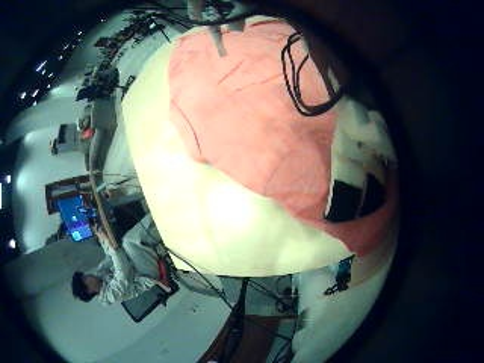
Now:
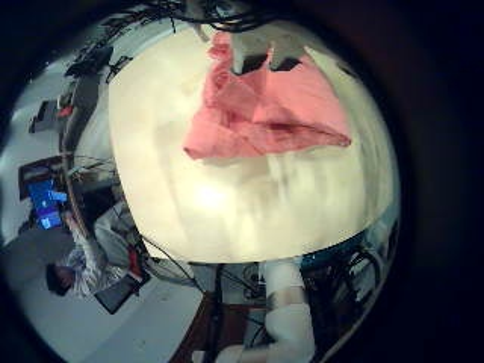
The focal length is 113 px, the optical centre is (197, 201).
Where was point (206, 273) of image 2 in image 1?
[235, 285]
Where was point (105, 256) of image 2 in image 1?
[133, 267]
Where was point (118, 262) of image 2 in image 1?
[147, 273]
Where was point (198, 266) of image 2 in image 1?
[227, 279]
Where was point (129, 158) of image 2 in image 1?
[151, 172]
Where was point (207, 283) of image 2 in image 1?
[236, 295]
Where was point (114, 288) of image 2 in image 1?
[141, 297]
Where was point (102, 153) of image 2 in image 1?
[128, 169]
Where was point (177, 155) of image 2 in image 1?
[198, 164]
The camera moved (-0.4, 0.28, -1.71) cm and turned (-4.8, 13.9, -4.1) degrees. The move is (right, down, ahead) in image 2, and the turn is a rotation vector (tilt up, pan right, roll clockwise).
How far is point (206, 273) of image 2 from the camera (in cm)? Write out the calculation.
In image 1: (235, 285)
Lens distortion: too large to triangulate
Depth by eye ≈ 52.8 cm
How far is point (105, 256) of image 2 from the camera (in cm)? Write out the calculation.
In image 1: (133, 267)
Lens distortion: too large to triangulate
Depth by eye ≈ 72.0 cm
